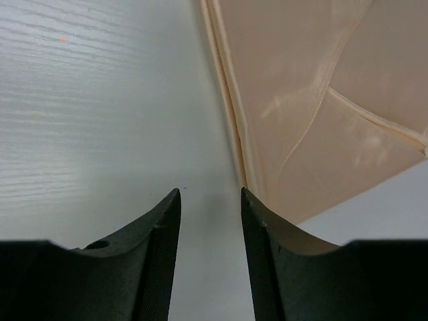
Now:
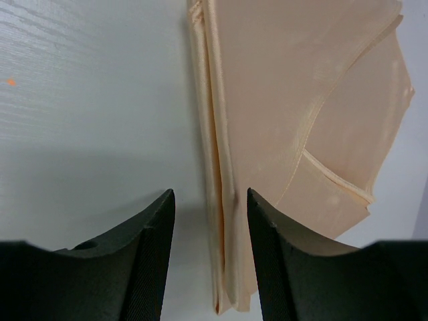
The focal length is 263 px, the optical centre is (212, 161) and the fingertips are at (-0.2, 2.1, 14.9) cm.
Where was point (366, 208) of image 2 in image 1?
[423, 151]
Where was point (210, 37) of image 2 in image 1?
out of view
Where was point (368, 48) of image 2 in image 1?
out of view
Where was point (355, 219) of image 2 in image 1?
[405, 163]
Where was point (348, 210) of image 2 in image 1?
[394, 153]
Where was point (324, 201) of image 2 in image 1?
[362, 142]
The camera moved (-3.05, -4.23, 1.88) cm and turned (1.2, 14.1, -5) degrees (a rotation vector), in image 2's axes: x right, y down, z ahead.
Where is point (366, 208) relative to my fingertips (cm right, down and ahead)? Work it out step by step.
Same point in image 1: (423, 151)
Lens distortion: small
With the camera's turn undone = (423, 151) rotated by (-1.2, -14.1, 5) degrees = (333, 171)
Shift in y = 171 − 208 = -37 px
Pixels from centre = 171 − 161 = 10 px
Depth = (focal length × move down − pixels from centre × move ahead) / shift = (263 × (-4.23) − 10 × 1.88) / (-37) = (-1112.49 − 18.8) / (-37) = -1131.29 / (-37) = 30.6 cm
Right of the camera ≈ 18.2 cm
Down from the camera ≈ 5.5 cm
Offset = (right, down, depth) − fingertips = (18.2, 5.5, 30.6) − (-0.2, 2.1, 14.9) = (18.4, 3.4, 15.7) cm
Would closing now pinch that exact spot? no
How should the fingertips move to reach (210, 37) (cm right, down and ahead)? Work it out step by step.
Same point in image 1: out of view, so can't triangulate
Estimated depth ≈ 14.4 cm
Right of the camera = (x − centre x) × depth / focal length = (210 − 212) × 14.4 / 263 = -0.1 cm
Down from the camera = (y − centre y) × depth / focal length = (37 − 161) × 14.4 / 263 = -6.8 cm
Offset = (right, down, depth) − fingertips = (-0.1, -6.8, 14.4) − (-0.2, 2.1, 14.9) = (0.1, -8.9, -0.5) cm
Would closing now pinch that exact spot? no
